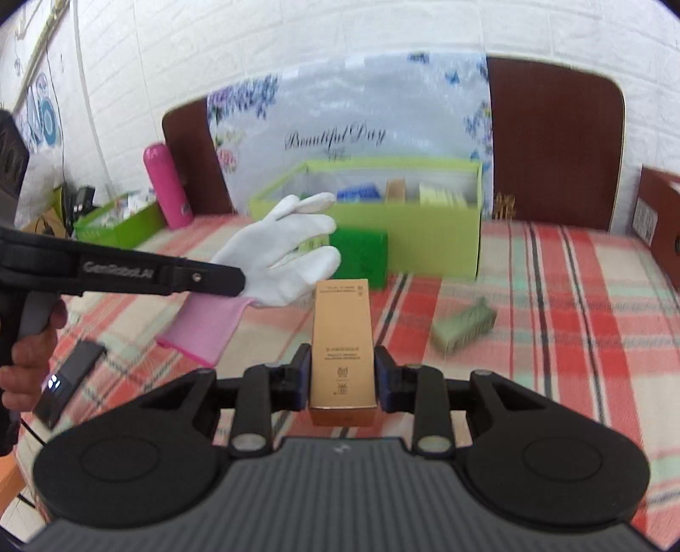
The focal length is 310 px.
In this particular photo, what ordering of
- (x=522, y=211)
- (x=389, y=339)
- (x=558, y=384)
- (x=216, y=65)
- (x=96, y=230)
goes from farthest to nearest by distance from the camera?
(x=96, y=230) → (x=216, y=65) → (x=522, y=211) → (x=389, y=339) → (x=558, y=384)

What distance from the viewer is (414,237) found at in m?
0.316

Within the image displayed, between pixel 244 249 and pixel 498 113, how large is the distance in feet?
1.227

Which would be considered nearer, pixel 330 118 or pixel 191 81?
pixel 330 118

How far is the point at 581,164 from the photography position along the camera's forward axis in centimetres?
33.1

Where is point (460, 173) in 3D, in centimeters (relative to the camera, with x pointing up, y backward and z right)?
(14.0, -39.9, 16.5)

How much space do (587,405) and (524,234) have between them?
0.257 m

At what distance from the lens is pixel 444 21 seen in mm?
314

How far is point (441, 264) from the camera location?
0.323 metres

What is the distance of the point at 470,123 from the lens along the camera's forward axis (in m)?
0.371

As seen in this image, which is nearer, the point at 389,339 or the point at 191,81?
the point at 389,339

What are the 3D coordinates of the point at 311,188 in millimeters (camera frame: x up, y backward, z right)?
(142, -506, -48)

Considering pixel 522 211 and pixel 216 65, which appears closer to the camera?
pixel 522 211

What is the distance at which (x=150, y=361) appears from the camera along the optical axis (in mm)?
296

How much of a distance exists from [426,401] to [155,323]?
1.247ft

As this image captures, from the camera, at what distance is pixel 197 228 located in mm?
586

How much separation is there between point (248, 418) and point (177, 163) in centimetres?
69.9

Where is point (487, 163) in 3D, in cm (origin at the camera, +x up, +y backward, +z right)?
(15.7, -39.2, 20.7)

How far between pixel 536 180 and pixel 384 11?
1.077 feet

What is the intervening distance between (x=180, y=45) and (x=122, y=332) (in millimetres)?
554

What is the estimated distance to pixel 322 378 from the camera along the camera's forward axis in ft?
0.399

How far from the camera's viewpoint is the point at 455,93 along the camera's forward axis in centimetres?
35.5

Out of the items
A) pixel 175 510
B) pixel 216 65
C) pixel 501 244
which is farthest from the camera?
pixel 216 65
